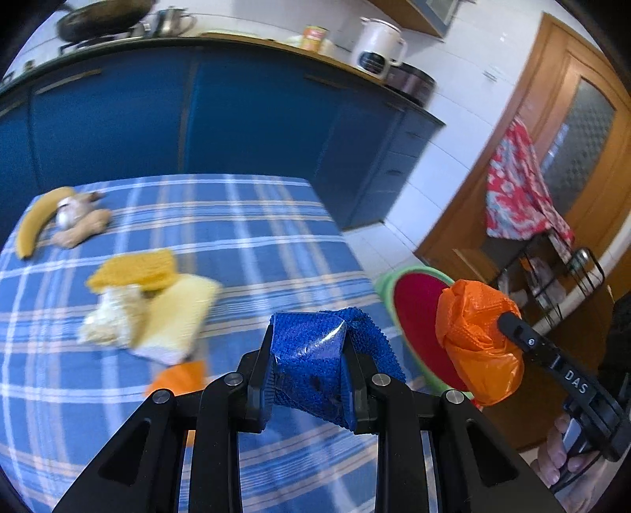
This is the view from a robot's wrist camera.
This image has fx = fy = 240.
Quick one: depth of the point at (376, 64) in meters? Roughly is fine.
0.67 m
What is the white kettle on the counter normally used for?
It is used for boiling water.
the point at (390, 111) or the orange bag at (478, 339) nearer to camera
The orange bag at (478, 339)
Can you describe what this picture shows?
In a kitchen with blue cabinets, a black gripper holds a blue cloth-like item over a table with a checked cloth, while another gripper holds a crumpled orange bag over a red and green tub.
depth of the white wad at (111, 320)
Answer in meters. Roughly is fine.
0.13 m
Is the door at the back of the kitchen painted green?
No, it's brown wood.
